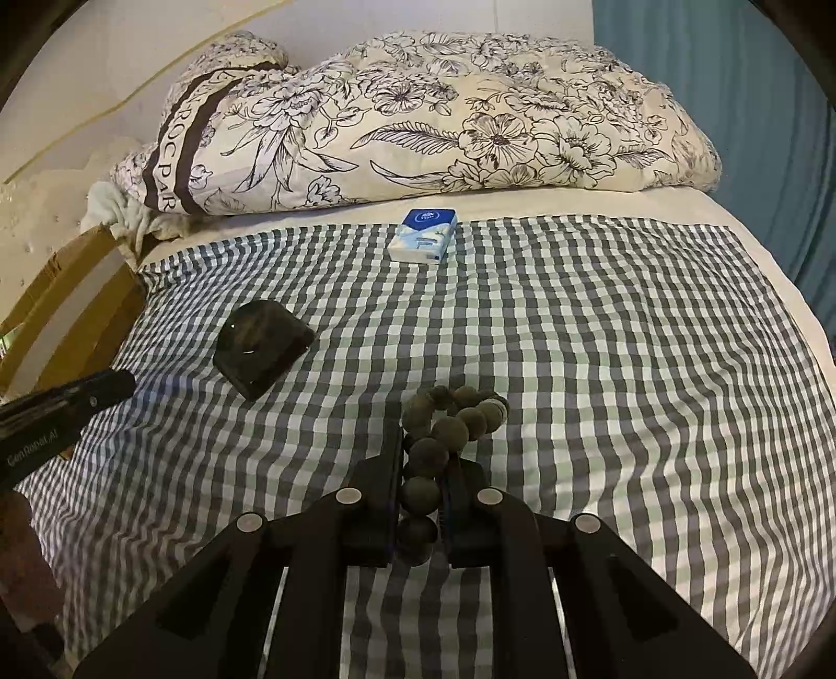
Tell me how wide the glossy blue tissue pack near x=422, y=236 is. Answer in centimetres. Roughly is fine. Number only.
6
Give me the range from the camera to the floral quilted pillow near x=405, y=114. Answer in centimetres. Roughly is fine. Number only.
33
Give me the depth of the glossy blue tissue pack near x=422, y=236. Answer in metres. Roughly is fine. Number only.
0.30
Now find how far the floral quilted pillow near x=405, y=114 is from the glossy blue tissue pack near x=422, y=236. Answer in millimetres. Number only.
196
